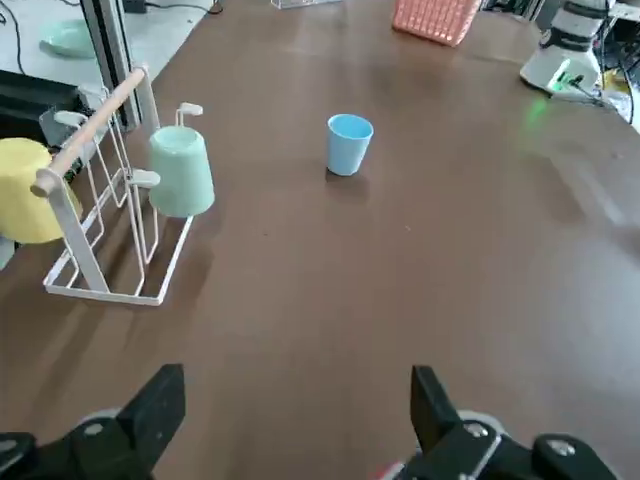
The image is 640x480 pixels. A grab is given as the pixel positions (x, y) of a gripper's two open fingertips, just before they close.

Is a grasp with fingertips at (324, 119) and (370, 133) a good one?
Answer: No

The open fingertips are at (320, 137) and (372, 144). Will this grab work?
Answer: Yes

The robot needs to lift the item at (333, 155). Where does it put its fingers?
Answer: [[321, 135], [373, 146]]

